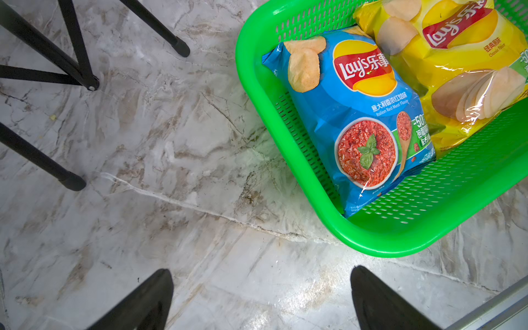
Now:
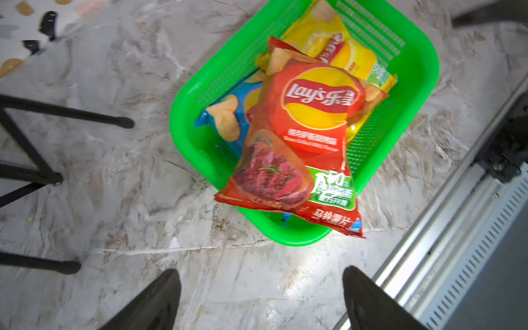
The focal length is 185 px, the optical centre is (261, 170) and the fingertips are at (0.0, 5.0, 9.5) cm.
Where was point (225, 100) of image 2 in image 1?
[311, 39]
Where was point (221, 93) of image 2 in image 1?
[303, 35]
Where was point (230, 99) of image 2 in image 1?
[318, 39]
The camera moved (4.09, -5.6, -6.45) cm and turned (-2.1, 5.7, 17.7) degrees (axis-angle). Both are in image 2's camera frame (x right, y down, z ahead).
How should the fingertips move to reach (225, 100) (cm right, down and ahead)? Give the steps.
In image 1: (311, 39)
Lens distortion: small
With the camera's turn undone = (311, 39) rotated by (2.1, -5.7, -17.7) degrees = (250, 24)
Shift in y = 24 - 100 = -76 px
Pixels from centre = 24 - 170 = -146 px
Depth = (focal length * move down - pixels from centre * move ahead) / shift = (185 * (-5.6) - (-146) * (-6.45)) / (-76) = (-1036 - 941.7) / (-76) = -1977.7 / (-76) = 26.0 cm
Right of the camera: about -5.1 cm
Down from the camera: about -9.2 cm
From the fingertips = (right, down, depth) - fingertips = (-5.1, -9.2, 26.0) - (0.0, 5.0, 9.5) = (-5.1, -14.2, 16.5) cm
Between the fingers? no
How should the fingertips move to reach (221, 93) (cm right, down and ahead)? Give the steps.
In image 1: (303, 35)
Lens distortion: small
With the camera's turn undone = (303, 35) rotated by (2.1, -5.7, -17.7) degrees = (241, 22)
Shift in y = 22 - 93 = -71 px
Pixels from centre = 22 - 170 = -148 px
Depth = (focal length * move down - pixels from centre * move ahead) / shift = (185 * (-5.6) - (-148) * (-6.45)) / (-71) = (-1036 - 954.6) / (-71) = -1990.6 / (-71) = 28.0 cm
Right of the camera: about -6.1 cm
Down from the camera: about -10.9 cm
From the fingertips = (right, down, depth) - fingertips = (-6.1, -10.9, 28.0) - (0.0, 5.0, 9.5) = (-6.1, -15.9, 18.5) cm
Between the fingers? no
